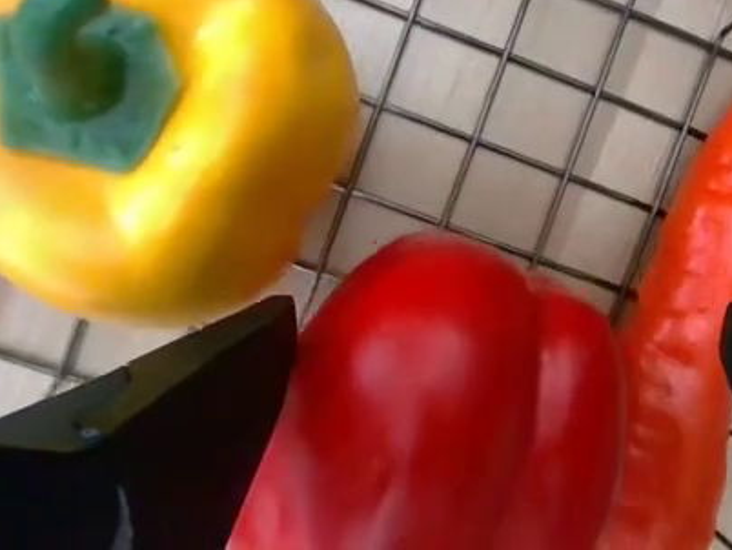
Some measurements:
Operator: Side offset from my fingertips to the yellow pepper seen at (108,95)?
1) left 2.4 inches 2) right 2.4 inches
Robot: 1
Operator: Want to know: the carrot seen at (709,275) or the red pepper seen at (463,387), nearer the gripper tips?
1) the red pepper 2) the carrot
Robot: 1
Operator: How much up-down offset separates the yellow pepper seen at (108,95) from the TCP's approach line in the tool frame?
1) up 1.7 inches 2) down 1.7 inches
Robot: 1
